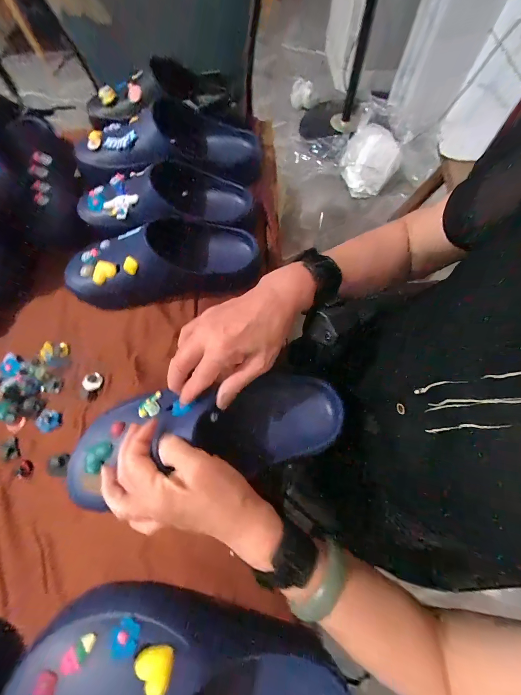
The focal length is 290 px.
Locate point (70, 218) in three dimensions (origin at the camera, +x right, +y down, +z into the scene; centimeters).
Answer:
(-27.6, -18.6, 41.5)

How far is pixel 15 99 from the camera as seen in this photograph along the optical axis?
853 millimetres

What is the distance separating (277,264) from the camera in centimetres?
43.1

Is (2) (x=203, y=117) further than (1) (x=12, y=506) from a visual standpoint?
Yes

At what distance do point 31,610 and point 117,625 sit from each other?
0.12 metres

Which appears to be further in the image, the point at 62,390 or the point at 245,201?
the point at 245,201

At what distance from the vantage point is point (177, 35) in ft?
1.69

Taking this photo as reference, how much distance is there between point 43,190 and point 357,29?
140.9cm

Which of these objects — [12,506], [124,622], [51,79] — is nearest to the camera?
[124,622]

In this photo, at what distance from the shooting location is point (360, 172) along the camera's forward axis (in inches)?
43.35

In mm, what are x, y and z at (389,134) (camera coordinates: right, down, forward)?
(478, -792, 1066)

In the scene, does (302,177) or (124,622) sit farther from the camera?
(302,177)

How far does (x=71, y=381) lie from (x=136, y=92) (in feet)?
1.58

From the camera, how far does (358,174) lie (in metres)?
1.11

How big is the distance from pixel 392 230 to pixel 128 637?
0.47 meters

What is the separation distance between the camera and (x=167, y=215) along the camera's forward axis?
400mm

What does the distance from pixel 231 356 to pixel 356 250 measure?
0.647ft

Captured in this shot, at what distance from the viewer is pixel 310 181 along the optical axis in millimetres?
1146

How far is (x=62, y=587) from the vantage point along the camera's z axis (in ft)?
1.01

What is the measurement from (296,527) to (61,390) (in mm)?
330

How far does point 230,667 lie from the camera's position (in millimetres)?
238

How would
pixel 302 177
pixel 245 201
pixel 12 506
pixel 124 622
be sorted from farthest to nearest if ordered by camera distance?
pixel 302 177 > pixel 245 201 > pixel 12 506 > pixel 124 622

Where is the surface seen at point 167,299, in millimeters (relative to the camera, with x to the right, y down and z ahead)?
(-135, -70, 419)
